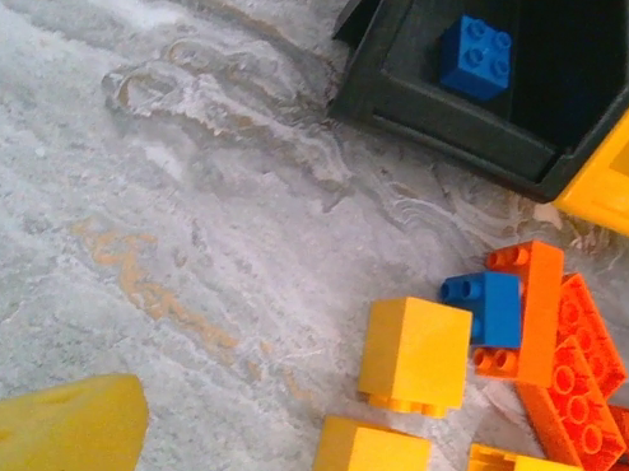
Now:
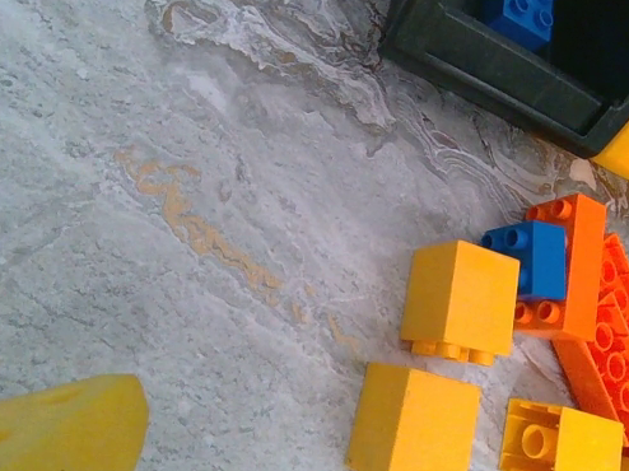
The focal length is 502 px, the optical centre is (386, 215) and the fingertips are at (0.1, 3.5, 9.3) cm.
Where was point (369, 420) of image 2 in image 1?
out of view
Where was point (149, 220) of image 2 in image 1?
[105, 290]
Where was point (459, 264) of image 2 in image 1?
[407, 321]
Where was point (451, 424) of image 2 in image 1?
out of view
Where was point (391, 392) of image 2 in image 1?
[342, 449]
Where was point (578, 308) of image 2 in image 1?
[534, 355]
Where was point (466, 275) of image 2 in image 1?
[415, 332]
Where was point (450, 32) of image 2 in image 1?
[395, 95]
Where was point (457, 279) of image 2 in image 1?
[405, 337]
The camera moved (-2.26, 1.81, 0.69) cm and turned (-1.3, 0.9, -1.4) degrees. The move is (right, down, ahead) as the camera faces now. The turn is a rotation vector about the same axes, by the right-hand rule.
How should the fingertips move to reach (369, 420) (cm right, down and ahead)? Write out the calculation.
Match in image 1: out of view, so can't triangulate
Estimated depth: about 17.9 cm
Right of the camera = (x - centre x) * depth / focal length = (369 - 386) * 17.9 / 502 = -0.6 cm
Down from the camera = (y - centre y) * depth / focal length = (420 - 215) * 17.9 / 502 = 7.3 cm
From the fingertips = (right, down, depth) - fingertips = (-0.6, 7.3, 17.9) - (0.1, 3.5, 9.3) = (-0.7, 3.8, 8.6) cm
Between the fingers? no
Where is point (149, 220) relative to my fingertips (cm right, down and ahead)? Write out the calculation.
Match in image 1: (105, 290)
Lens distortion: small
Without the rotation = (105, 290) rotated by (1.3, -0.9, 1.4) degrees = (94, 272)
Disparity in x = 94 - 149 = -55 px
Pixels from centre = 94 - 386 = -292 px
Depth = (focal length * move right - pixels from centre * move ahead) / disparity = (502 * (-2.26) - (-292) * 0.69) / (-55) = (-1134.52 - (-201.48)) / (-55) = -933.04 / (-55) = 17.0 cm
Right of the camera = (x - centre x) * depth / focal length = (149 - 386) * 17.0 / 502 = -8.0 cm
Down from the camera = (y - centre y) * depth / focal length = (220 - 215) * 17.0 / 502 = 0.2 cm
From the fingertips = (right, down, depth) - fingertips = (-8.0, 0.2, 17.0) - (0.1, 3.5, 9.3) = (-8.1, -3.3, 7.7) cm
Between the fingers? no
